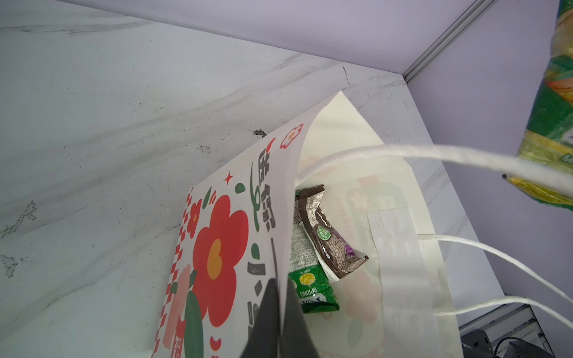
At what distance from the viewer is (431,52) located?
2.245ft

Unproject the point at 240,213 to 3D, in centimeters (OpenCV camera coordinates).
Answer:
(-2.7, 2.3, 13.3)

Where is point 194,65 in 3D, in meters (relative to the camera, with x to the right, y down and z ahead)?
(-0.194, -0.231, 0.452)

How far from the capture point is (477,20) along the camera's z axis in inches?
23.10

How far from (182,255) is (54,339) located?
19.4 cm

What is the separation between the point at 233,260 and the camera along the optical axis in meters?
0.12

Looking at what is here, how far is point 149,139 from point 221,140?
125 millimetres

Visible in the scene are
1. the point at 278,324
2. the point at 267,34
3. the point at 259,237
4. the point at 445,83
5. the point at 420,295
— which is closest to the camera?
the point at 278,324

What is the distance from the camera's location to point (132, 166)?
1.099 ft

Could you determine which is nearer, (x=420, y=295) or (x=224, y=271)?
(x=224, y=271)

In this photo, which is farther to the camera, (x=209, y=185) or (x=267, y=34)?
(x=267, y=34)

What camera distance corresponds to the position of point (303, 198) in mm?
228

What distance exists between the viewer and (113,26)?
1.376 ft

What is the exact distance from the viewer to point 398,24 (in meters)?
0.60

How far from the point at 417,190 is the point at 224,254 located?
200 millimetres

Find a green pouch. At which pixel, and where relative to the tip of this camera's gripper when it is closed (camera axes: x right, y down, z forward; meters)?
(312, 288), offset (0.034, 0.059, 0.116)

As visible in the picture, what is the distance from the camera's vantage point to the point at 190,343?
0.14 meters

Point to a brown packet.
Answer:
(328, 245)
